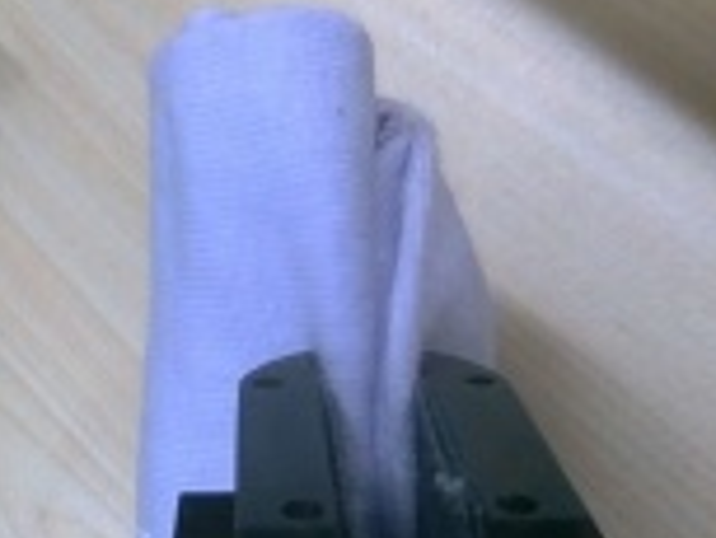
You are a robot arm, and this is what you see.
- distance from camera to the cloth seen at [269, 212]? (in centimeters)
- Around 9.5 cm
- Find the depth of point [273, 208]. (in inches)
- Around 3.8 in
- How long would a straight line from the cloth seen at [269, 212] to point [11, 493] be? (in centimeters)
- Around 13.7 cm
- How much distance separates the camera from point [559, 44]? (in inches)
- Around 6.8 in
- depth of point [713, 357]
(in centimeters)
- Around 15.3 cm
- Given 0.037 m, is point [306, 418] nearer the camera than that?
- No
